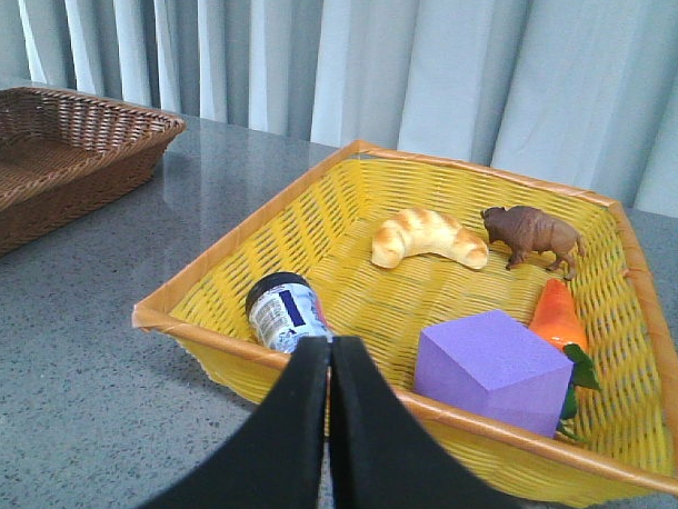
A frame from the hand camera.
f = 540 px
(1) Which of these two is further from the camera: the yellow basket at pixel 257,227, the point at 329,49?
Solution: The point at 329,49 lies farther out.
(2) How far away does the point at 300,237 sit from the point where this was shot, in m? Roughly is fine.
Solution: The depth is 0.41 metres.
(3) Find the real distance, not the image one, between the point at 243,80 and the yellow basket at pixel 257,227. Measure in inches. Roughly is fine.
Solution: That's roughly 17 inches.
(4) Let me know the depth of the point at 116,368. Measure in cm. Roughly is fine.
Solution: About 34 centimetres from the camera.
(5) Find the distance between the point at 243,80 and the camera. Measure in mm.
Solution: It's 722 millimetres away.
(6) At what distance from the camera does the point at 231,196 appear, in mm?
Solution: Around 553 millimetres.
